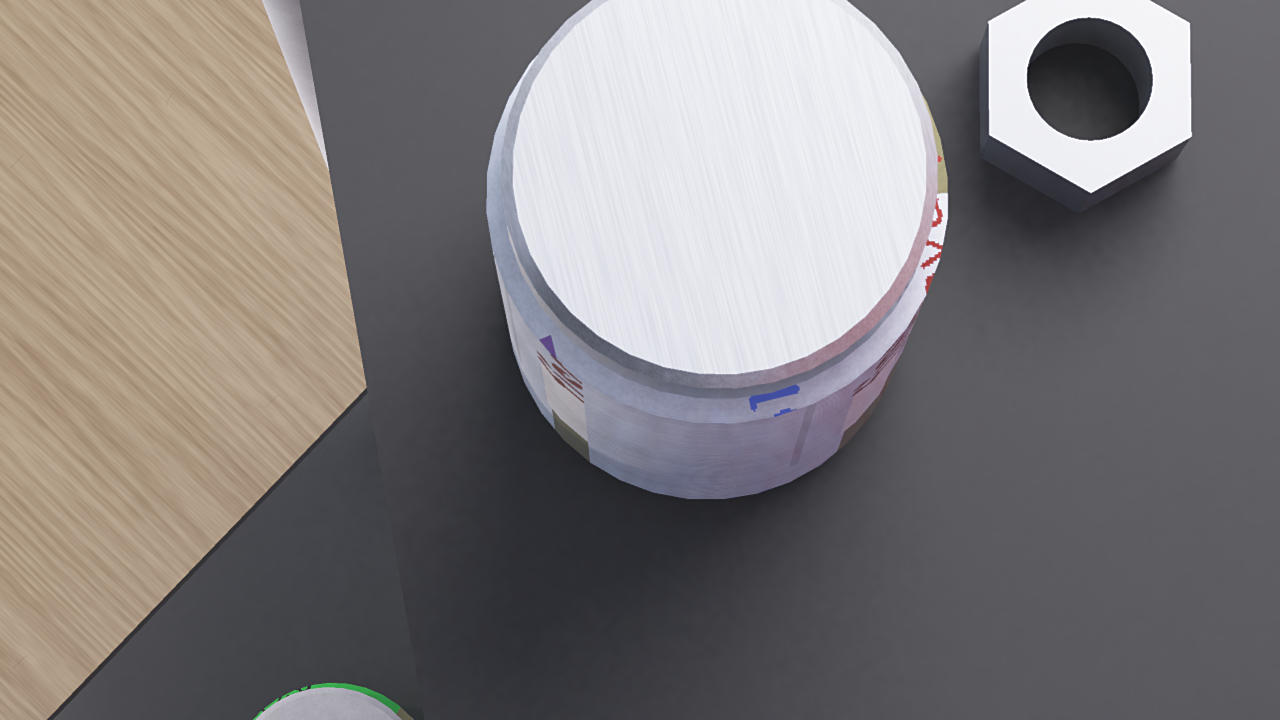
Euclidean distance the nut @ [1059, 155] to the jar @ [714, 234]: 132mm
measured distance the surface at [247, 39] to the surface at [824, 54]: 1423mm
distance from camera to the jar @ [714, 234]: 603mm
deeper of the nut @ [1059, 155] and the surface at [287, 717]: The surface at [287, 717]
